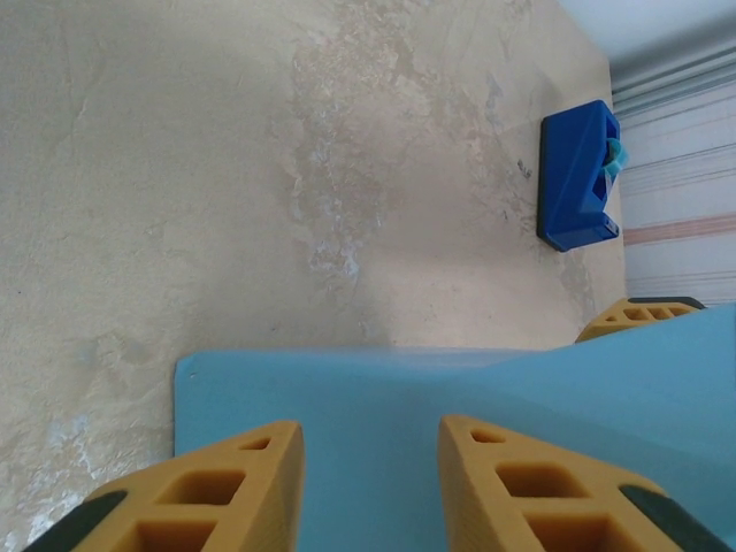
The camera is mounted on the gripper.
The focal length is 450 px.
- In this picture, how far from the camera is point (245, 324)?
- about 24.0 cm
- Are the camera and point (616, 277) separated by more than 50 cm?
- yes
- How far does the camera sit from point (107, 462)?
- about 18.8 cm
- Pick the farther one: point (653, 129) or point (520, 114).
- point (653, 129)
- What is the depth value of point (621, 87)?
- about 78.6 cm
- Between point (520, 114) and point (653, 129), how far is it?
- about 41.2 cm
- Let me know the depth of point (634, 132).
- about 76.6 cm
